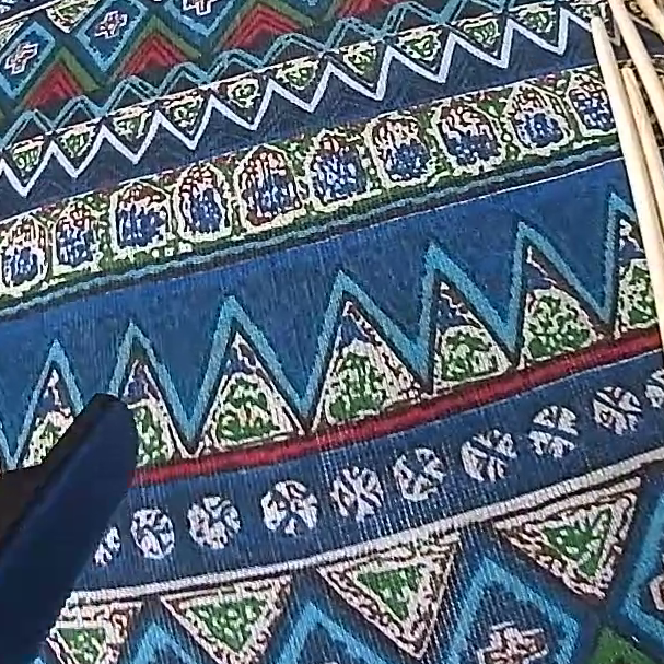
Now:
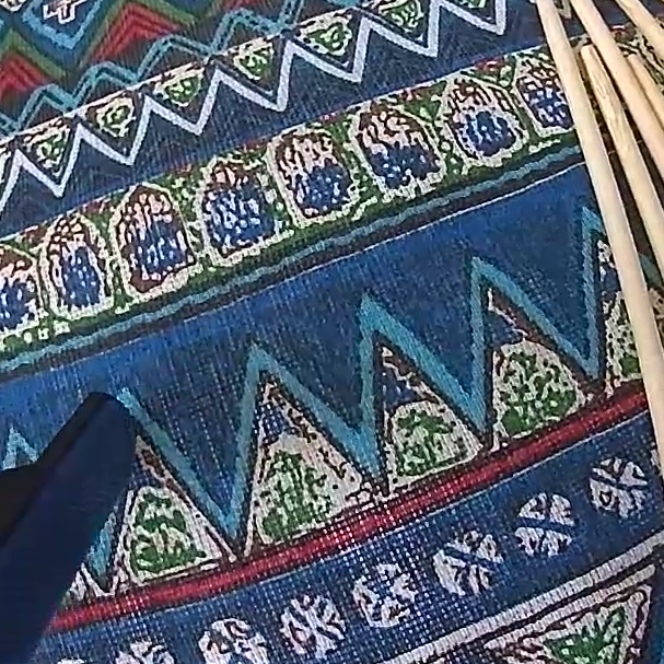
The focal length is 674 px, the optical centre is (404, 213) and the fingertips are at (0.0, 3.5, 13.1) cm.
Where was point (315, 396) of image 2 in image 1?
[384, 314]
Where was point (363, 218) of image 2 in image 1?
[437, 185]
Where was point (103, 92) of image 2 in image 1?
[233, 72]
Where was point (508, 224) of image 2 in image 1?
[550, 200]
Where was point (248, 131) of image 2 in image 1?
[352, 113]
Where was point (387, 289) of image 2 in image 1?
[450, 239]
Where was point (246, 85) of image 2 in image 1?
[352, 78]
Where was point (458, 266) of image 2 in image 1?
[507, 227]
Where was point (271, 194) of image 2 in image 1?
[366, 161]
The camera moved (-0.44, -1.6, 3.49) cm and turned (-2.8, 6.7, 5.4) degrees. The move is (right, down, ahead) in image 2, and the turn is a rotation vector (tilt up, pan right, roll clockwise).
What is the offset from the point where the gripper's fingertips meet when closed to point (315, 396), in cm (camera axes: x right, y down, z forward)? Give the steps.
Same point in image 1: (384, 314)
Lens distortion: small
With the camera's turn undone = (384, 314) rotated by (2.8, -6.7, -5.4) degrees = (313, 287)
Parallax in y = 287 − 396 = -109 px
Pixels from centre = 287 − 213 = 74 px
Depth = (focal length × move down − pixels from centre × move ahead) / parallax = (674 × (-1.6) − 74 × 3.49) / (-109) = (-1078.4 − 258.26) / (-109) = -1336.66 / (-109) = 12.3 cm
Right of the camera ≈ -1.7 cm
Down from the camera ≈ 3.5 cm
From the fingertips = (right, down, depth) − fingertips = (-1.7, 3.5, 12.3) − (0.0, 3.5, 13.1) = (-1.7, 0.0, -0.8) cm
Between the fingers? yes
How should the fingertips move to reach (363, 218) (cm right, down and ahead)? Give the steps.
Same point in image 1: (437, 185)
Lens distortion: small
With the camera's turn undone = (437, 185) rotated by (2.8, -6.7, -5.4) degrees = (354, 153)
Parallax in y = 153 − 218 = -65 px
Pixels from centre = 153 − 213 = -60 px
Depth = (focal length × move down − pixels from centre × move ahead) / parallax = (674 × (-1.6) − (-60) × 3.49) / (-65) = (-1078.4 − (-209.4)) / (-65) = -869 / (-65) = 13.4 cm
Right of the camera = (x − centre x) × depth / focal length = (363 − 404) × 13.4 / 674 = -0.8 cm
Down from the camera = (y − centre y) × depth / focal length = (218 − 213) × 13.4 / 674 = 0.1 cm
From the fingertips = (right, down, depth) − fingertips = (-0.8, 0.1, 13.4) − (0.0, 3.5, 13.1) = (-0.8, -3.4, 0.3) cm
Between the fingers? no
